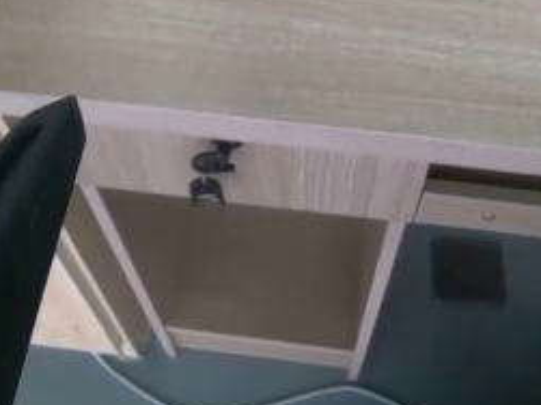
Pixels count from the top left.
Q: Work out how far the spot at (423, 324) is from the camera's viewpoint. Tell me briefly.
A: Measured from the camera, the spot at (423, 324) is 112.6 cm away.
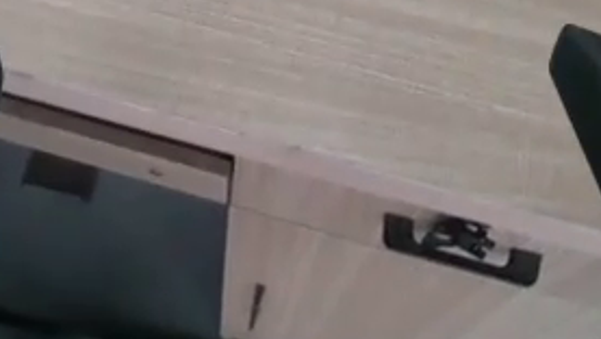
Q: Work out how far the spot at (458, 24) is from the camera's viewpoint. Tell me briefly.
A: Measured from the camera, the spot at (458, 24) is 47.3 cm away.
